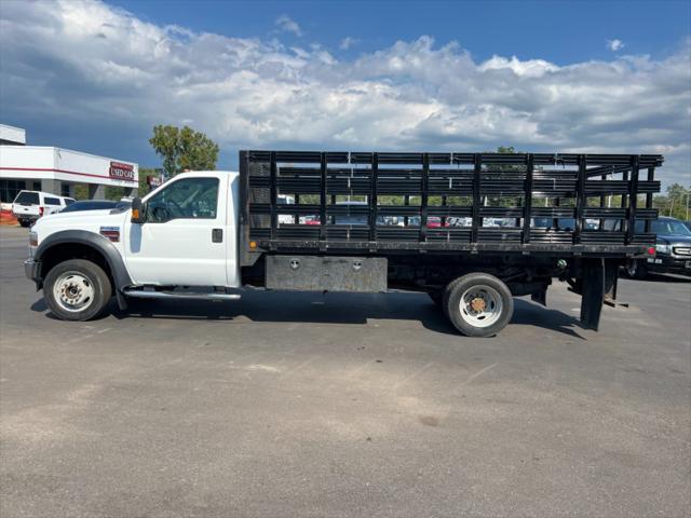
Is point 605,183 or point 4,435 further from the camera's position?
point 605,183

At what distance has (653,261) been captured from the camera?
45.7 feet

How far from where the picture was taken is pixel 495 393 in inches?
191

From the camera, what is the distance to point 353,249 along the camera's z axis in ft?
22.0

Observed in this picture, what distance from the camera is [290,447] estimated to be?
12.0 feet

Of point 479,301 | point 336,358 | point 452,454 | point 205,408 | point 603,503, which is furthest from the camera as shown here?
point 479,301

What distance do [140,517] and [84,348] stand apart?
3.74 meters

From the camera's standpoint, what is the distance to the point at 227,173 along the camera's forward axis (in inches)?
278

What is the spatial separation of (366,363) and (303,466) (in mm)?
2361

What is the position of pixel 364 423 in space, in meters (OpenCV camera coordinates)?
(0.15, 1.34, 4.09)

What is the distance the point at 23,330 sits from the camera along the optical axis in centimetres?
670

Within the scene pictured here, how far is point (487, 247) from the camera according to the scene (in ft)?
21.7

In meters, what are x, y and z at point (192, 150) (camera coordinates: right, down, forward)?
(-11.79, -8.38, 38.72)

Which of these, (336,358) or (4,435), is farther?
(336,358)

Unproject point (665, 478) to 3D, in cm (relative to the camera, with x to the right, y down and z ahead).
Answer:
(215, 147, 336)

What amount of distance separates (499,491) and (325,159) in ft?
15.0

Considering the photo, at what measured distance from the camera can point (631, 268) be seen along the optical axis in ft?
22.7

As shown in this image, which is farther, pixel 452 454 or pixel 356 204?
pixel 356 204

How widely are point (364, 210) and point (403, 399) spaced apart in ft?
9.20

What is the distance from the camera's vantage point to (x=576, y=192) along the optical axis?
21.3ft

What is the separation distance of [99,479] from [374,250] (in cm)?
426

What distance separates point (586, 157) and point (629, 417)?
3.45 meters

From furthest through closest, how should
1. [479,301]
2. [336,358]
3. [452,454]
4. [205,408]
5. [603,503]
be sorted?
1. [479,301]
2. [336,358]
3. [205,408]
4. [452,454]
5. [603,503]
